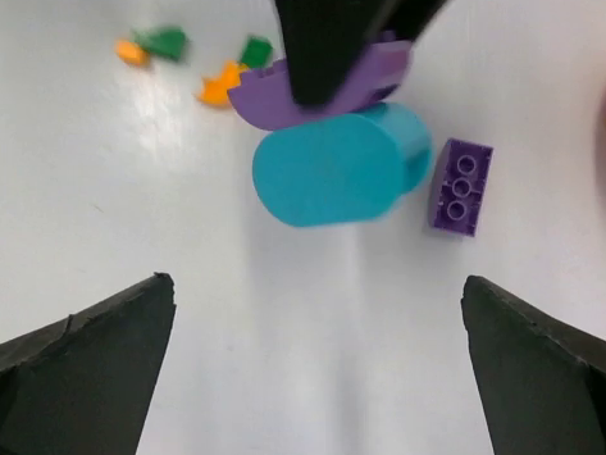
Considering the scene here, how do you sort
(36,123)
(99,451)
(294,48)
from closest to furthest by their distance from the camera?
(99,451), (294,48), (36,123)

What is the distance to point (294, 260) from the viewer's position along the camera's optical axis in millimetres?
363

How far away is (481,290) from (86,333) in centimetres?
9.4

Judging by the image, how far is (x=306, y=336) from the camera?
365mm

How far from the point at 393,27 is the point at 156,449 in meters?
0.330

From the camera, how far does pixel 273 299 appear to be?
36.4cm

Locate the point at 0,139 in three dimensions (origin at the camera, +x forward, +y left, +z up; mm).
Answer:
(357, 208, 61)

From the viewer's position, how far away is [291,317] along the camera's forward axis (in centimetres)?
36.5

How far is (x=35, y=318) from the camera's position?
36.3cm

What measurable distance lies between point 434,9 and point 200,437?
0.324 meters

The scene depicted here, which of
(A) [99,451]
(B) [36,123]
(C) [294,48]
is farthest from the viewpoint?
(B) [36,123]

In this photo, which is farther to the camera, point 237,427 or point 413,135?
point 237,427

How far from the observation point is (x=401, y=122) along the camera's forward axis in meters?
0.175

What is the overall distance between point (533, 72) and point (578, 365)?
333 millimetres

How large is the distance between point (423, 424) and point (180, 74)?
308 mm

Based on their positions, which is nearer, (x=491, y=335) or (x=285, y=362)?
(x=491, y=335)

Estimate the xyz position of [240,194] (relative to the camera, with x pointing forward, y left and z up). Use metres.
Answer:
(0.360, 0.044, 0.023)

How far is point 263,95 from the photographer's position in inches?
7.06

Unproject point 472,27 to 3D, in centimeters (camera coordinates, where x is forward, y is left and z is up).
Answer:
(35.5, -12.2, 14.5)

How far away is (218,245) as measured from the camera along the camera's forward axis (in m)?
0.362

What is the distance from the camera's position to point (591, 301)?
366 mm

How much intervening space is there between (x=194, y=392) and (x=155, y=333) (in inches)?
9.75

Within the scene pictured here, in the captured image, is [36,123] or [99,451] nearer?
[99,451]
